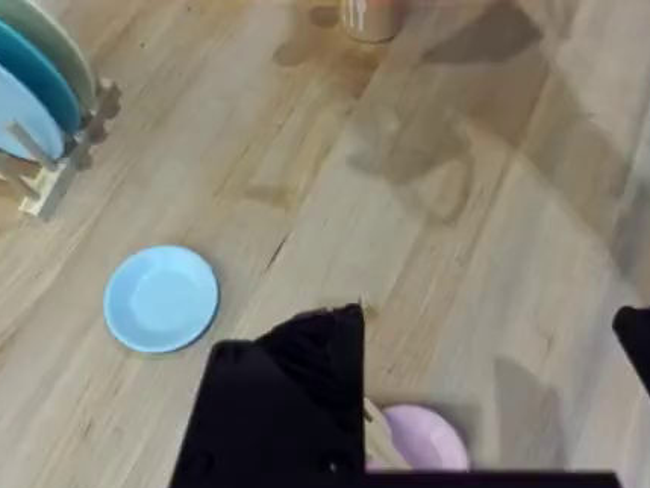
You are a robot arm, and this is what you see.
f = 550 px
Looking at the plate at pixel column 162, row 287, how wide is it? Approx. 7.8 cm
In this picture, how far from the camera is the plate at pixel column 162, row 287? Approx. 40.1 cm
